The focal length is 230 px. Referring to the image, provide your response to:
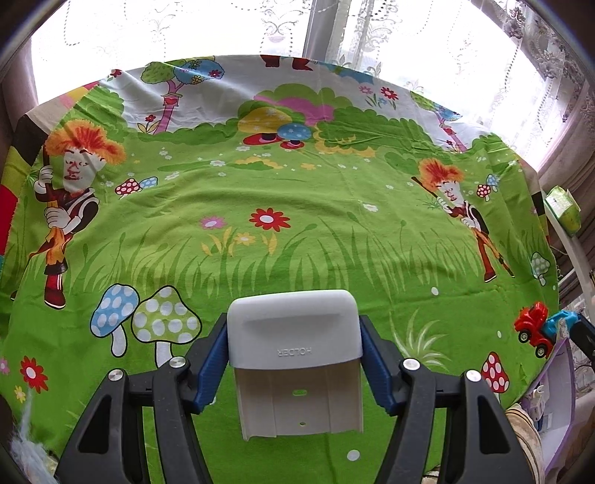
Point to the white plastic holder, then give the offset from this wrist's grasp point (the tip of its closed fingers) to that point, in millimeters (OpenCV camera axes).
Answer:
[295, 346], offset (1, 4, -36)

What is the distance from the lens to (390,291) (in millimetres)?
200

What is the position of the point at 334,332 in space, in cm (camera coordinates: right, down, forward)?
(1.8, 3.3, 9.6)

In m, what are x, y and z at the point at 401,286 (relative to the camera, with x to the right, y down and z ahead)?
(0.106, 0.029, 0.206)

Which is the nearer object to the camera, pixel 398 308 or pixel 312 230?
pixel 398 308

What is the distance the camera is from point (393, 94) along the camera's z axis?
0.383 m

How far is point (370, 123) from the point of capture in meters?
0.368

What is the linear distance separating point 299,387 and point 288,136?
35.5 cm

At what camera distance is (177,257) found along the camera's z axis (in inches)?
7.34

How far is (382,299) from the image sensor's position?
0.638 ft

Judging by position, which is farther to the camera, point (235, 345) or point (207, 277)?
point (207, 277)

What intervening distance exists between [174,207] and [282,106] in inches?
10.48

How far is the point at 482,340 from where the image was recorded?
0.589ft

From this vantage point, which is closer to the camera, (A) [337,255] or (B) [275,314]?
(B) [275,314]

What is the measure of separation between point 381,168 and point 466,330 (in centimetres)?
27.1

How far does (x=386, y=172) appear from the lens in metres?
0.328

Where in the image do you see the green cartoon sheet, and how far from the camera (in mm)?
[297, 209], 247 mm

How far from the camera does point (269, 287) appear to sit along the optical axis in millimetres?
187

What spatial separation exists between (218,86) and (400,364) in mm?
442
